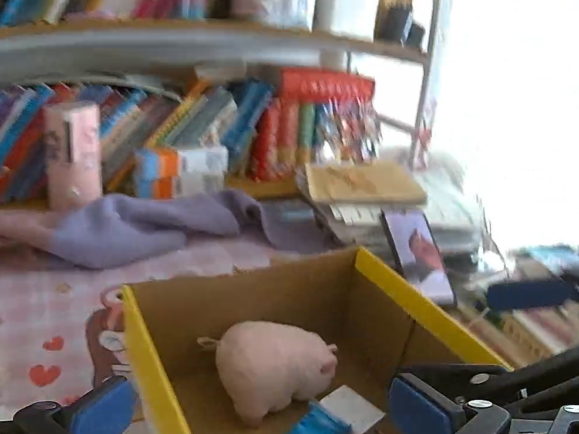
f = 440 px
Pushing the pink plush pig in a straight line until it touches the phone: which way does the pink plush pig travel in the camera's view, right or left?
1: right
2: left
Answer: 1
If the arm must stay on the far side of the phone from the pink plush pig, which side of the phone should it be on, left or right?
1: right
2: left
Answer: 1
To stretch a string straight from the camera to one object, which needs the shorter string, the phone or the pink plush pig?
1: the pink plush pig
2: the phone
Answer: 1
